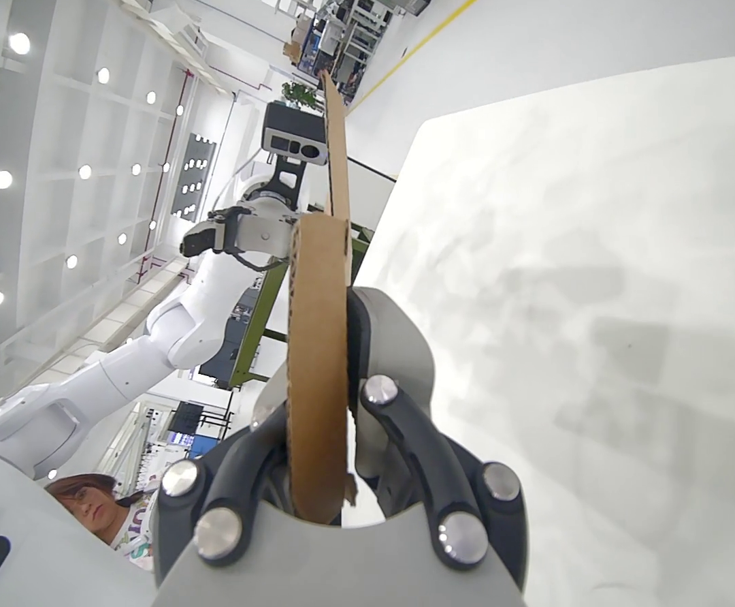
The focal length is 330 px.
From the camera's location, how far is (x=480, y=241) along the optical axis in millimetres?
365

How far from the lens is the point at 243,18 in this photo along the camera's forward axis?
4.145 meters

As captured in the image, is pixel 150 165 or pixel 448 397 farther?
pixel 150 165

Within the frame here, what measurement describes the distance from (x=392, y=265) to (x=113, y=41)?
19.998 ft

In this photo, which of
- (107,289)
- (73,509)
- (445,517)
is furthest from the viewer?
(107,289)

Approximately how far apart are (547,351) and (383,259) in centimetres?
40.9

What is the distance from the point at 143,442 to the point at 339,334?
263.40 inches

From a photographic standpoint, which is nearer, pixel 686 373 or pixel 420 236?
pixel 686 373

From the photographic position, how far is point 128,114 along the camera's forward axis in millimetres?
4859

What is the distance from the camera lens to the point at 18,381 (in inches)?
163.58

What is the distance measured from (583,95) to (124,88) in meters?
6.616

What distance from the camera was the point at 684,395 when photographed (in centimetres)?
16.1

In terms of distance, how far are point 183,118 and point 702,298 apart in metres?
7.691

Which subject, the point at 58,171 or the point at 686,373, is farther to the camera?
the point at 58,171

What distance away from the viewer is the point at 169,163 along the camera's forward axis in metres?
6.131

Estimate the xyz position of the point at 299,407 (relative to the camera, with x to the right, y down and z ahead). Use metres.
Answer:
(-0.017, 0.026, 0.080)

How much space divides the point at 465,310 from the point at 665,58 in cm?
113.1

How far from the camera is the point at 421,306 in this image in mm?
443

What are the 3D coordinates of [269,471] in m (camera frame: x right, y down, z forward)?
(-0.023, 0.038, 0.073)

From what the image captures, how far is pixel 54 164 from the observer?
389.7 cm

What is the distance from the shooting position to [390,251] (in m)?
0.605

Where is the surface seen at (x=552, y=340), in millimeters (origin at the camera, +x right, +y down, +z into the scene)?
(141, 27, 246)

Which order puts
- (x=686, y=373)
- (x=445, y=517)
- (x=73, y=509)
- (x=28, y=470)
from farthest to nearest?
(x=73, y=509), (x=28, y=470), (x=686, y=373), (x=445, y=517)
